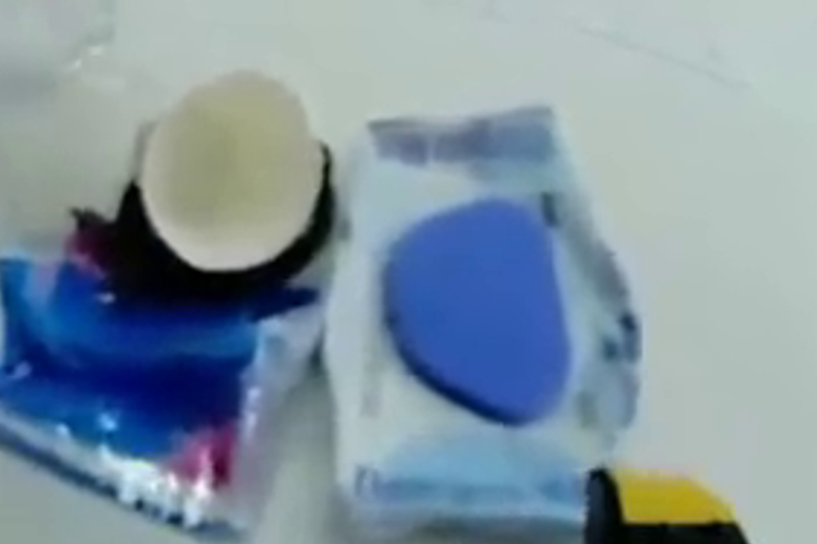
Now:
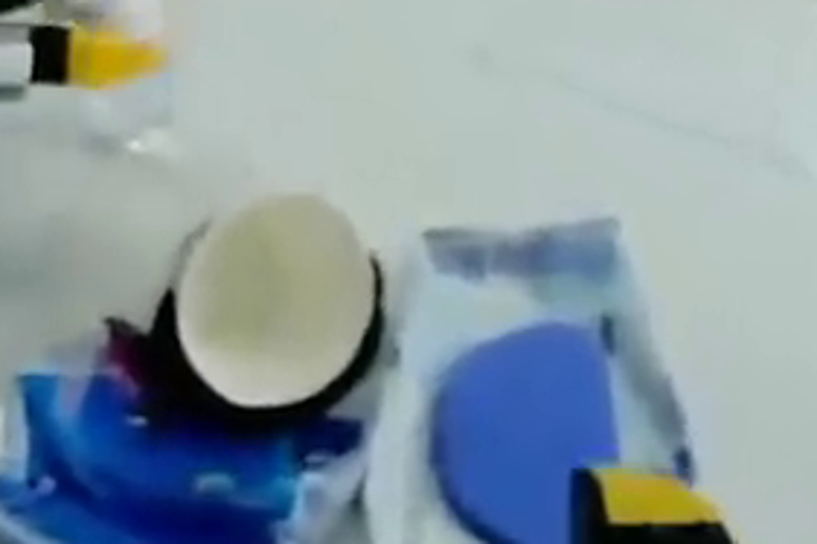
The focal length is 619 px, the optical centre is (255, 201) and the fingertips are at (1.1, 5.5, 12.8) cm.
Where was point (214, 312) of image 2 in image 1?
[176, 181]
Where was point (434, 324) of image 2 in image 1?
[381, 202]
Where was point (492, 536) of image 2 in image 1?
[447, 387]
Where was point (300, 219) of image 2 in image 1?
[254, 93]
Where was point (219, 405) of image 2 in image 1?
[183, 272]
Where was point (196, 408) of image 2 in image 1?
[161, 284]
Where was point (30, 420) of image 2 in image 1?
[5, 306]
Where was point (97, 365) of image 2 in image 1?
[66, 252]
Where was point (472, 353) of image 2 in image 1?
[419, 227]
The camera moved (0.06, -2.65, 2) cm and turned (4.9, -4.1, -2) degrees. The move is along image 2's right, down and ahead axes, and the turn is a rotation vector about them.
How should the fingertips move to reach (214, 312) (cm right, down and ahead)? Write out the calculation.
Same point in image 1: (176, 181)
Lens distortion: small
Corrected for the turn = (176, 181) rotated by (-4.9, 4.1, 2) degrees = (220, 232)
Parallax in y = 232 − 312 = -80 px
Pixels from centre = 232 − 201 = 31 px
Depth = (focal length × move down − pixels from centre × move ahead) / parallax = (619 × (-2.65) − 31 × 2) / (-80) = (-1640.35 − 62) / (-80) = -1702.35 / (-80) = 21.3 cm
Right of the camera = (x − centre x) × depth / focal length = (214 − 255) × 21.3 / 619 = -1.4 cm
Down from the camera = (y − centre y) × depth / focal length = (312 − 201) × 21.3 / 619 = 3.8 cm
From the fingertips = (right, down, depth) − fingertips = (-1.4, 3.8, 21.3) − (1.1, 5.5, 12.8) = (-2.5, -1.7, 8.5) cm
If I closed now, would that point be between the fingertips? no
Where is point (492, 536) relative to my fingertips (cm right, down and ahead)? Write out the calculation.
Same point in image 1: (447, 387)
Lens distortion: too large to triangulate
Estimated depth ≈ 17.7 cm
Right of the camera ≈ 8.1 cm
Down from the camera ≈ 11.4 cm
From the fingertips = (right, down, depth) − fingertips = (8.1, 11.4, 17.7) − (1.1, 5.5, 12.8) = (7.0, 5.9, 4.9) cm
If I closed now, would that point be between the fingertips? no
